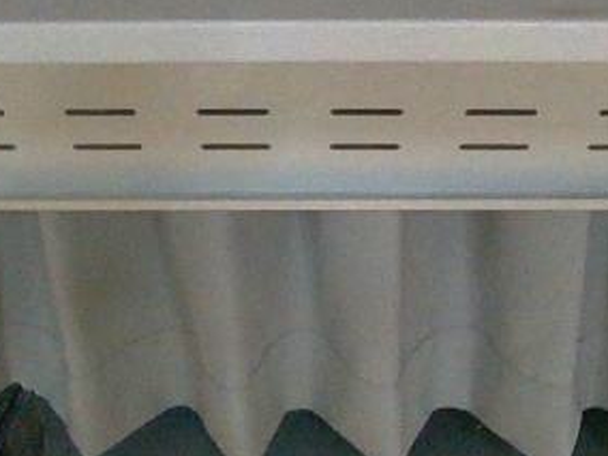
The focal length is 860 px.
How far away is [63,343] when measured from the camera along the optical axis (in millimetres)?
743

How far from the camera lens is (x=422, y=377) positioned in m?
0.760

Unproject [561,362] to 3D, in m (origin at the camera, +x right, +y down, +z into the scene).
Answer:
(0.222, 0.116, 0.743)

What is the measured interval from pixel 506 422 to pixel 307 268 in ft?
0.720

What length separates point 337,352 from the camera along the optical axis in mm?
766

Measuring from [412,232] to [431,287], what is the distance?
7.3 centimetres

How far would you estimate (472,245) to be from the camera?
28.40 inches

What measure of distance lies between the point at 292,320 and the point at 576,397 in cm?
25.9

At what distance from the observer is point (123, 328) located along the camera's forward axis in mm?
761

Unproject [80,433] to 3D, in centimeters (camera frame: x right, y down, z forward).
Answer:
(-19.9, 18.2, 75.7)

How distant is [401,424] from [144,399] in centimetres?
22.4

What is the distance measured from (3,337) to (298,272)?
27.7cm

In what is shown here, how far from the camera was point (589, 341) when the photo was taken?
0.771 m

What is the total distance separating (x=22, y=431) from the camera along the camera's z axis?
0.093m

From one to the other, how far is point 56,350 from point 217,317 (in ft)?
0.487

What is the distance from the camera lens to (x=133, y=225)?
709 millimetres

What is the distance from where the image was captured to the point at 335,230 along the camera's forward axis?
69.4 cm

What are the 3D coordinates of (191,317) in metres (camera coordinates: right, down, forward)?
(-0.100, 0.080, 0.761)
